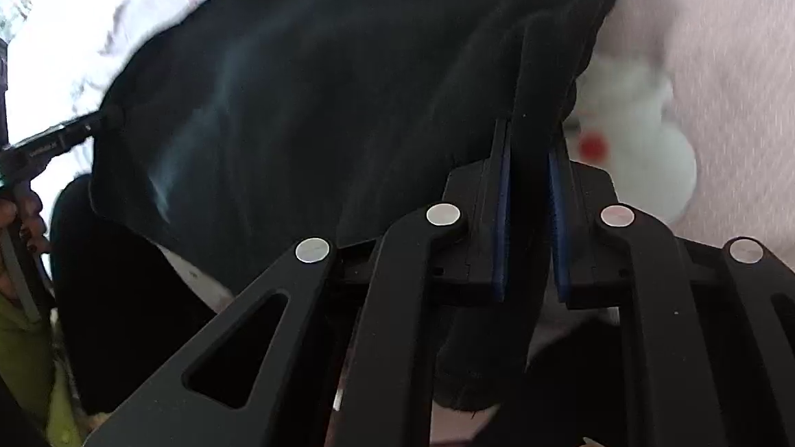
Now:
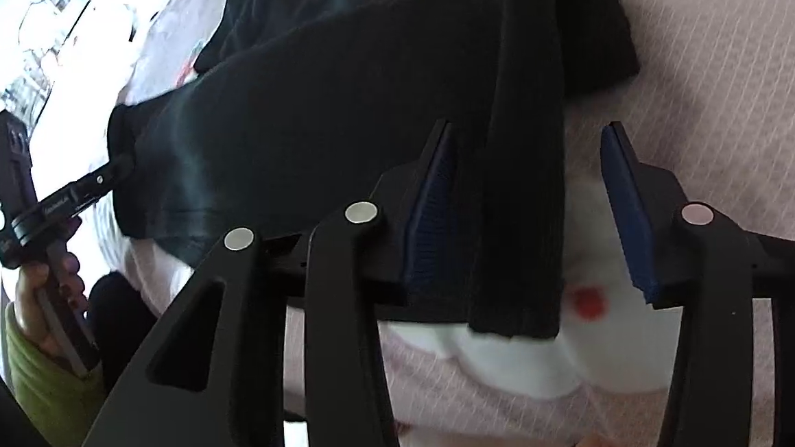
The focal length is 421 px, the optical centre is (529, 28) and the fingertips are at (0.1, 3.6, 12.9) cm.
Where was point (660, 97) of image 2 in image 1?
[650, 5]
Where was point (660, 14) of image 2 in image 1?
out of view
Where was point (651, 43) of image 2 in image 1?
out of view
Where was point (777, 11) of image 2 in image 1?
out of view
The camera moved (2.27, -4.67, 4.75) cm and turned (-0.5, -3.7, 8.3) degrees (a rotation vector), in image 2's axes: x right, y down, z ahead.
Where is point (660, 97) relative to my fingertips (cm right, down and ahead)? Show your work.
Same point in image 1: (650, 5)
Lens distortion: small
Without the rotation = (650, 5) rotated by (0.5, 3.7, -8.3) degrees = (675, -19)
Shift in y = -19 - 97 = -116 px
Pixels from centre = -19 - 28 = -47 px
Depth = (focal length × move down - pixels from centre × move ahead) / shift = (421 × (-4.67) - (-47) × 4.75) / (-116) = (-1966.07 - (-223.25)) / (-116) = -1742.82 / (-116) = 15.0 cm
Right of the camera ≈ 4.9 cm
Down from the camera ≈ 2.6 cm
From the fingertips = (right, down, depth) - fingertips = (4.9, 2.6, 15.0) - (0.1, 3.6, 12.9) = (4.8, -1.0, 2.1) cm
Is that point where the fingertips would close? no
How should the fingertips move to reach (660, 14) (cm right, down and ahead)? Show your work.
Same point in image 1: out of view, so can't triangulate
Estimated depth ≈ 17.0 cm
Right of the camera ≈ 5.5 cm
Down from the camera ≈ -0.6 cm
From the fingertips = (right, down, depth) - fingertips = (5.5, -0.6, 17.0) - (0.1, 3.6, 12.9) = (5.4, -4.2, 4.1) cm
Is that point where the fingertips would close? no
